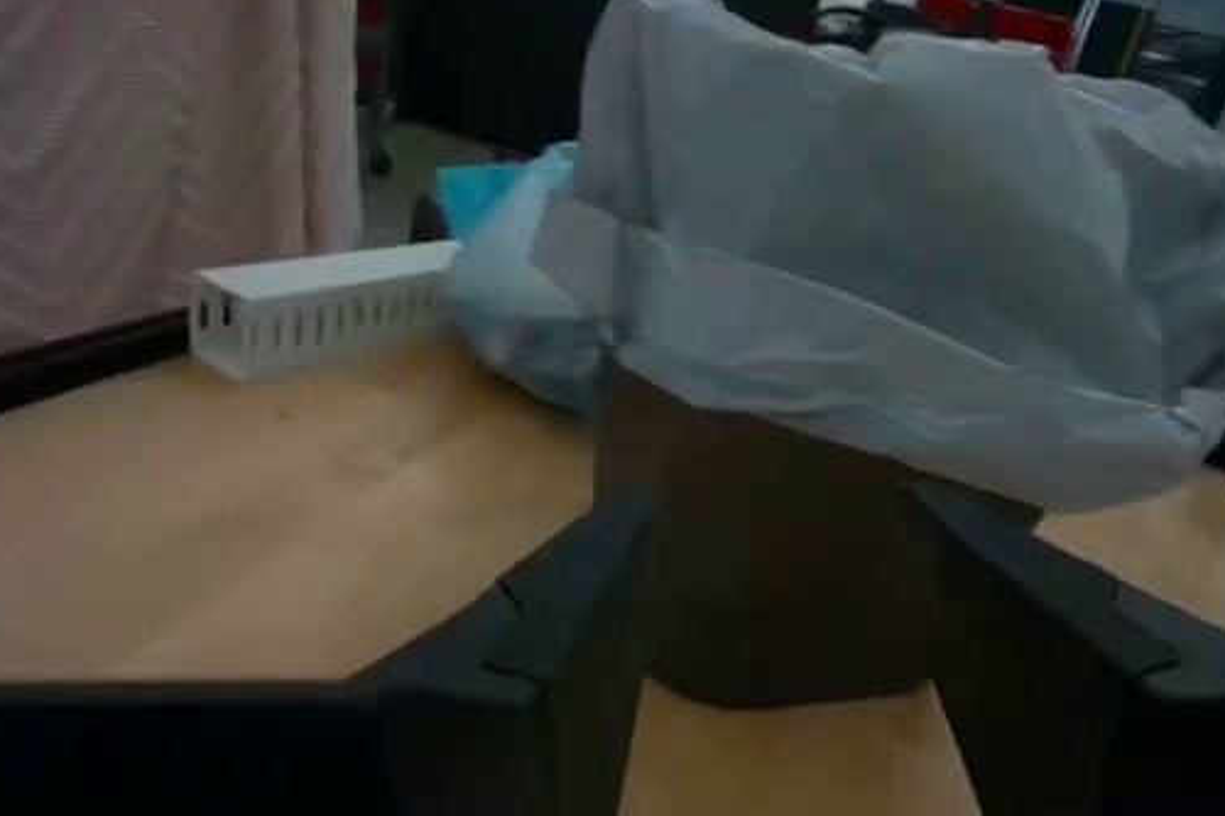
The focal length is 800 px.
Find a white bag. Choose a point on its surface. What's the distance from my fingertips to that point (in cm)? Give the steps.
Where the fingertips would meet: pixel (789, 520), depth ≈ 11.0 cm
White bag: pixel (915, 243), depth ≈ 22.0 cm
Forward = object depth - fingertip depth = 22.0 - 11.0 = 11.0 cm
Right of the fingertips ≈ 4.5 cm
Down from the fingertips ≈ -5.7 cm
Distance = √(forward² + right² + down²) = √(11.0² + 4.5² + (-5.7)²) = 13.2 cm
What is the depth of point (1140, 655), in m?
0.06
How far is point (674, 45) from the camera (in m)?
0.21
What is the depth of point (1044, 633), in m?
0.07
